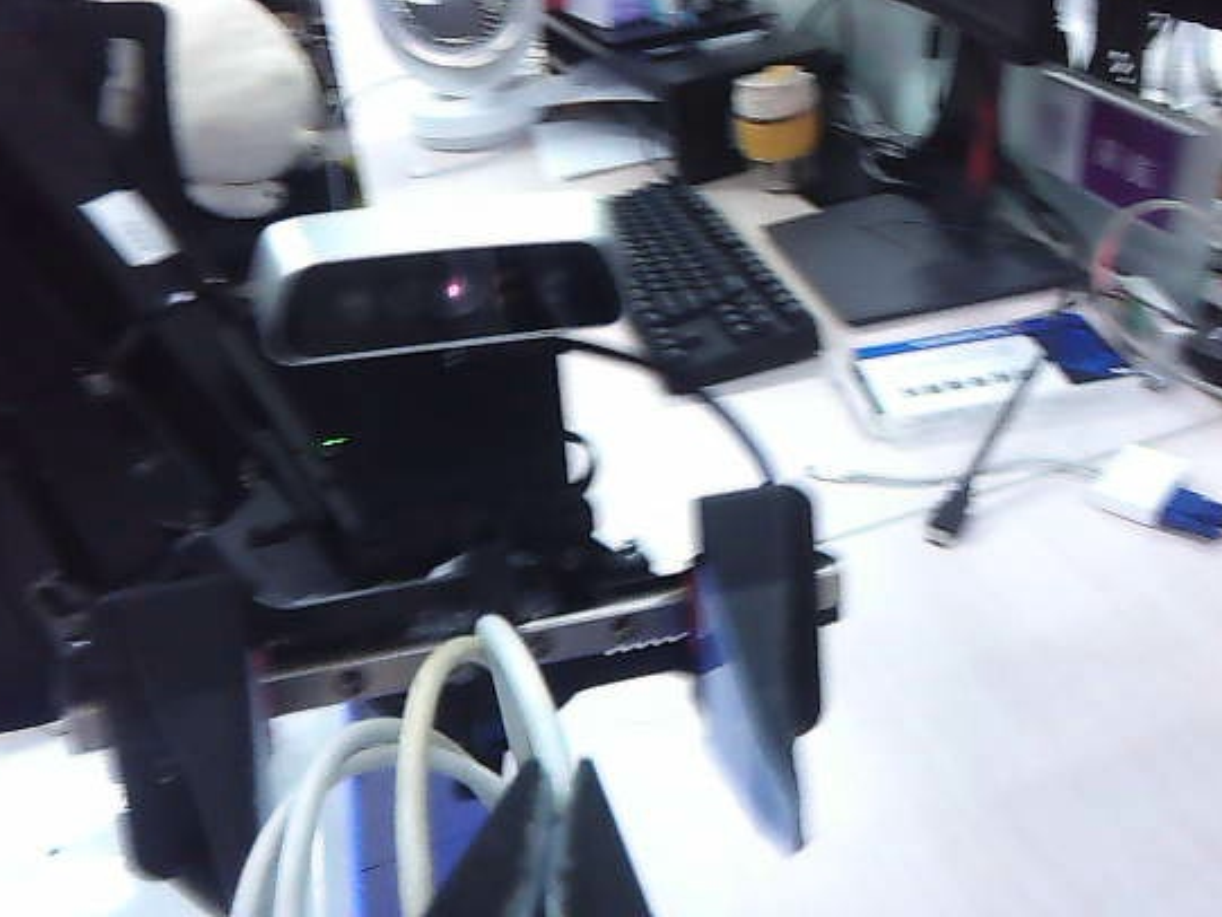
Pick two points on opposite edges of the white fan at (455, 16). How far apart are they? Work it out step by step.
True size ~ 19.8 cm
Edges: (383, 30), (537, 2)
Apparent size = sqrt((537 - 383)**2 + (30 - 2)**2) = 157 px
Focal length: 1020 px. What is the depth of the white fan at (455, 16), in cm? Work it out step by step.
Distance from the camera = focal length * true size / apparent size = 1020 * 19.8 / 157 = 128.6 cm
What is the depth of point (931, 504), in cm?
67.4
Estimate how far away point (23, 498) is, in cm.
43.1
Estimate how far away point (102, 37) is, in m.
1.381
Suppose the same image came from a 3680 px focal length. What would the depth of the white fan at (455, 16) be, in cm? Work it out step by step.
Distance from the camera = focal length * true size / apparent size = 3680 * 19.8 / 157 = 464.1 cm
